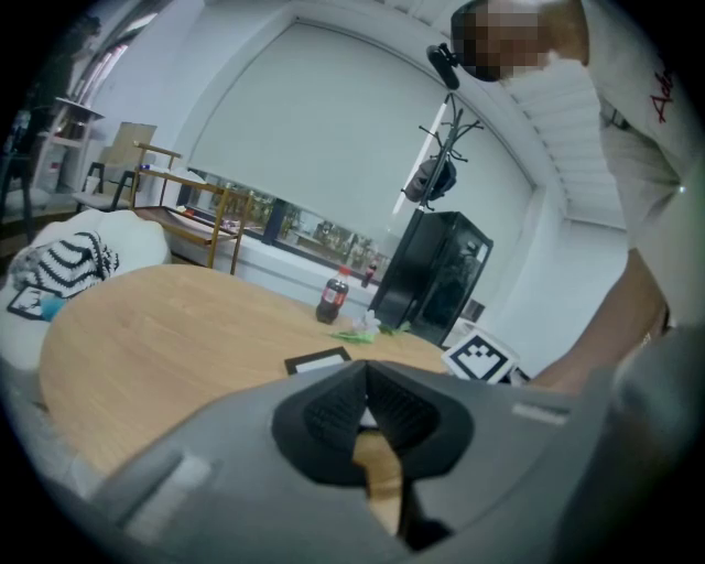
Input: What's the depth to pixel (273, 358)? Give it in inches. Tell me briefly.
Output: It's about 9.8 inches away.
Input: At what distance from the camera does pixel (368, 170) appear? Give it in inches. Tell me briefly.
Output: Pixel (368, 170) sits about 44.5 inches away.
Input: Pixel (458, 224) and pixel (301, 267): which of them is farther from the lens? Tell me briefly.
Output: Pixel (301, 267) is further away.
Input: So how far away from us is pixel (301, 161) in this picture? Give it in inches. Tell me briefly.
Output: Approximately 40.1 inches.
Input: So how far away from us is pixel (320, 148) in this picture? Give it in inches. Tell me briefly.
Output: The camera is 39.9 inches from pixel (320, 148).
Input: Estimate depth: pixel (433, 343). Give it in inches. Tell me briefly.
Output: Somewhere near 38.2 inches.
